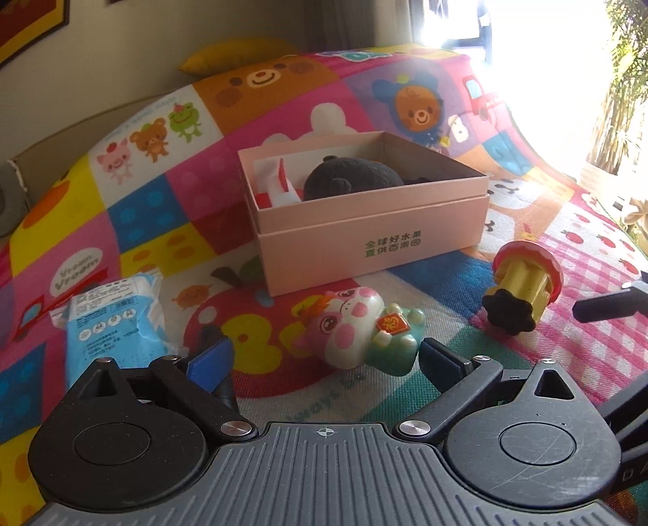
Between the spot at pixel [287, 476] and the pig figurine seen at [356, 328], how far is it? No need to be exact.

10 cm

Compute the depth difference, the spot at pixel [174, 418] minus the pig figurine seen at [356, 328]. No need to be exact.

-8 cm

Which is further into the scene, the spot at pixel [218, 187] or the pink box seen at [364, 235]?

the spot at pixel [218, 187]

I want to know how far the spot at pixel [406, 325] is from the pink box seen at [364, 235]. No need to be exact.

8 cm

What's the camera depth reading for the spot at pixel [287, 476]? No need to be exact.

4 cm

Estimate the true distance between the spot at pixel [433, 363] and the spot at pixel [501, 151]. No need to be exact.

52 cm

